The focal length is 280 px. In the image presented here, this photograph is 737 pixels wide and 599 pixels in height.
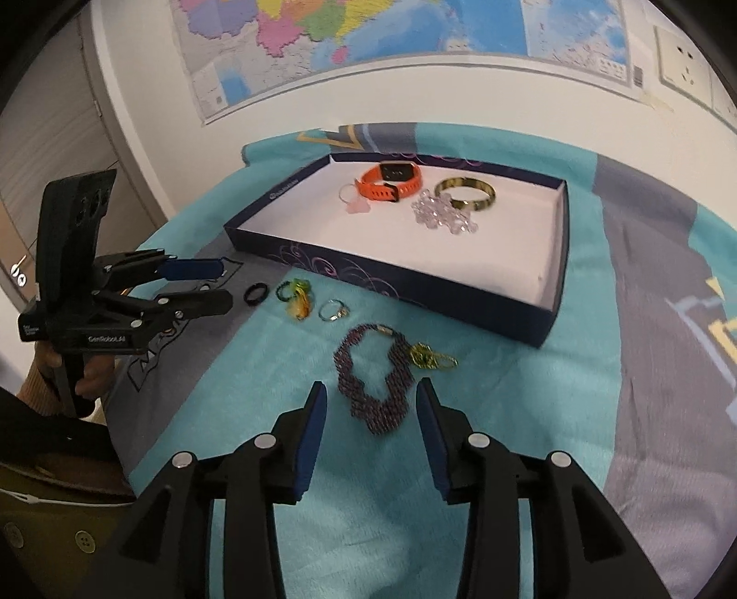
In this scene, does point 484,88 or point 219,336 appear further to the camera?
point 484,88

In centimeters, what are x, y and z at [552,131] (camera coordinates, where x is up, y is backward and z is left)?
(23.9, -24.5, -23.2)

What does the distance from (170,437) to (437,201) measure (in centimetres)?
27.6

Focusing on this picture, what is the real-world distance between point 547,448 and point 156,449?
244mm

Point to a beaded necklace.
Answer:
(376, 392)

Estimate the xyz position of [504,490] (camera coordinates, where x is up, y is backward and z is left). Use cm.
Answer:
(-4.2, -5.5, -3.3)

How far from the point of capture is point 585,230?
19.5 centimetres

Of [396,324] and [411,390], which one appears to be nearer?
[411,390]

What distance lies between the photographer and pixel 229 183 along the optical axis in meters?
0.467

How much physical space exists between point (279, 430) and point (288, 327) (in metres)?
0.114

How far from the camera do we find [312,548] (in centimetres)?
10.0

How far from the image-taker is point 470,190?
263 millimetres

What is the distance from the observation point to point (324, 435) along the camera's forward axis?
0.454 feet

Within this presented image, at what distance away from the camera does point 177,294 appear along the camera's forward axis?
5.95 inches

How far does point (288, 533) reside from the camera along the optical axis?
0.106 meters

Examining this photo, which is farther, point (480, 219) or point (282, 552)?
point (480, 219)

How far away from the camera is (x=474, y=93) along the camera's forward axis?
0.265 m

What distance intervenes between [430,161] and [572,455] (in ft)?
0.989
